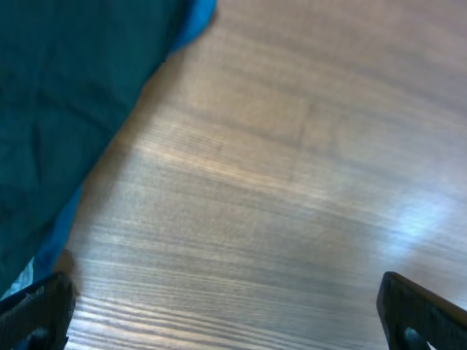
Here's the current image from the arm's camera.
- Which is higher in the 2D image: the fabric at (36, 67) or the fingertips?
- In the 2D image, the fabric at (36, 67) appears higher than the fingertips.
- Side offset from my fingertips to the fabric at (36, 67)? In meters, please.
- Looks like 0.128 m to the left.
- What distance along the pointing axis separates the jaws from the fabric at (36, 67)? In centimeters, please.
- 14.9 cm more.
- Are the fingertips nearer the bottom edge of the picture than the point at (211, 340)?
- No.
